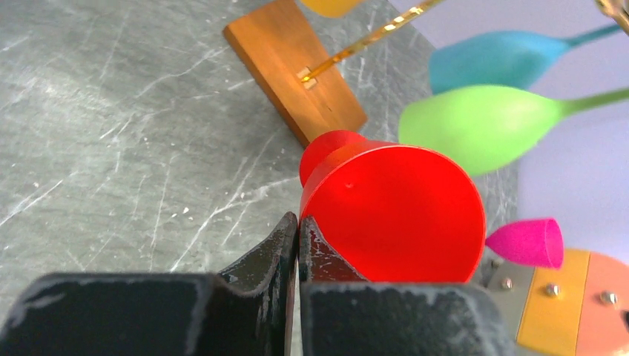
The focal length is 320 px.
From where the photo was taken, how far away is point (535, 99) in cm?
22.7

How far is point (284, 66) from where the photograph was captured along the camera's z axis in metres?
0.417

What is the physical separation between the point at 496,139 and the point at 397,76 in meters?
0.390

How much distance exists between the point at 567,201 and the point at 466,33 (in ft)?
1.650

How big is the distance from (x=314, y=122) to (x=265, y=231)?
16.0 cm

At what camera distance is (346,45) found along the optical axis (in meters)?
0.521

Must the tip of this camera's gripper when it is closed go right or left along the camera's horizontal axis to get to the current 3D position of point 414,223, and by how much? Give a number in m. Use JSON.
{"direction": "right", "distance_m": 0.061}

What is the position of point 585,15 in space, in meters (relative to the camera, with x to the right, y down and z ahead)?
(0.478, -0.290, 0.557)

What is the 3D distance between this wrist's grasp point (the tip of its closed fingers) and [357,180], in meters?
0.056

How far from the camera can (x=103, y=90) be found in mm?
308

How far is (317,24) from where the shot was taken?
489 millimetres

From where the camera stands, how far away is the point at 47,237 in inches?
10.62

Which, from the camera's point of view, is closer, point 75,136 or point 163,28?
point 75,136

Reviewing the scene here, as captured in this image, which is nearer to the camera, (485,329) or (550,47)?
(485,329)

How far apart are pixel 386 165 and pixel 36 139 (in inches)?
11.68

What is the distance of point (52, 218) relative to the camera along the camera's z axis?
273mm

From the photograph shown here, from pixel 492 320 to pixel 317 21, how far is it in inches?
20.69

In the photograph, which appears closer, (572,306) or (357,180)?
(357,180)

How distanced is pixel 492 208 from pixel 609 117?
37.6 centimetres

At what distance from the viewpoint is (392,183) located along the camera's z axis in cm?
18.1

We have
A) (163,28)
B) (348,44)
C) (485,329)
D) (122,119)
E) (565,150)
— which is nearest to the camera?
(485,329)

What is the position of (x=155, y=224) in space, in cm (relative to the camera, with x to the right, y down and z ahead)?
(-15.9, 4.5, 32.1)

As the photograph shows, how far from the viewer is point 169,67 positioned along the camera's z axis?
0.348 m

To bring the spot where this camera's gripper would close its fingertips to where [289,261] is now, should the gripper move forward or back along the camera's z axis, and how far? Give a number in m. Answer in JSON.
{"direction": "back", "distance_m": 0.054}

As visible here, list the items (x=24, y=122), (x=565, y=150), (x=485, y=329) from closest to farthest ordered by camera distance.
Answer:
(x=485, y=329)
(x=24, y=122)
(x=565, y=150)

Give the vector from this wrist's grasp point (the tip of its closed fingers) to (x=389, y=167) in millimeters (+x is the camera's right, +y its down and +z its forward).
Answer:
(48, -25, 28)

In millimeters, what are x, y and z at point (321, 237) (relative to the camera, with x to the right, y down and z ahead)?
(3, 20, 110)
